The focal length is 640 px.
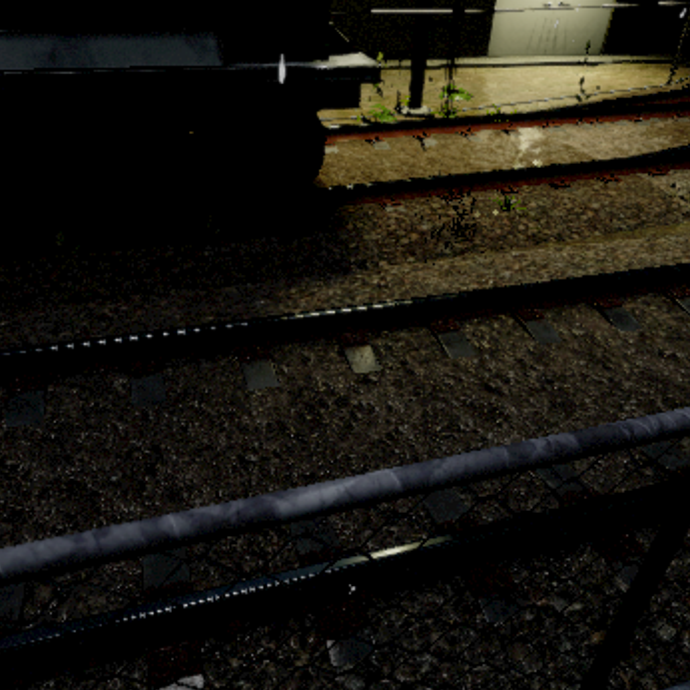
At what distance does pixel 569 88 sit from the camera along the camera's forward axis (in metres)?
12.6

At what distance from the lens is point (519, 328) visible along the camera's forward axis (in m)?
4.88

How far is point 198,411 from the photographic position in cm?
394

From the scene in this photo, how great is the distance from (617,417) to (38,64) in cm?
484

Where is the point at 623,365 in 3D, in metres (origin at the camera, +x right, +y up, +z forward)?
(1.98, -0.16, 4.53)

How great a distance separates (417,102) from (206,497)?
8.71 metres

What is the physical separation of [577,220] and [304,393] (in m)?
4.24

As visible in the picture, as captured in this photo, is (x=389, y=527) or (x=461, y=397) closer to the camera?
(x=389, y=527)

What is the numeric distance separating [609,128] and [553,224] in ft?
12.8

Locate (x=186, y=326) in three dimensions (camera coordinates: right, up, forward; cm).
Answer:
(-107, 12, 433)

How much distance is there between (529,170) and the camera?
7.33 m

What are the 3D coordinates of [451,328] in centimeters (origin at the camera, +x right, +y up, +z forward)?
(79, 11, 472)

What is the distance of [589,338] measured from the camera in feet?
15.8

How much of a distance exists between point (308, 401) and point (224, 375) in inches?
24.2

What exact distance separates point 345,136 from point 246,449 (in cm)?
593

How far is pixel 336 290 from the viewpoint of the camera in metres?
5.38

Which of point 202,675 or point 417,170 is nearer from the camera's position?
point 202,675

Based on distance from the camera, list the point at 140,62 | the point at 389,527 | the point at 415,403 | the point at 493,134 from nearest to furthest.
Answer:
1. the point at 389,527
2. the point at 415,403
3. the point at 140,62
4. the point at 493,134

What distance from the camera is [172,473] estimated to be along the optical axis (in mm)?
3499

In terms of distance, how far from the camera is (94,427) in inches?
149

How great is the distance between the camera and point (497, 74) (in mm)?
13427

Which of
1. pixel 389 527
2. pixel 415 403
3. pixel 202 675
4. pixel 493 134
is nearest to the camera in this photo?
pixel 202 675

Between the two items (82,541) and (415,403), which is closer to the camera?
(82,541)
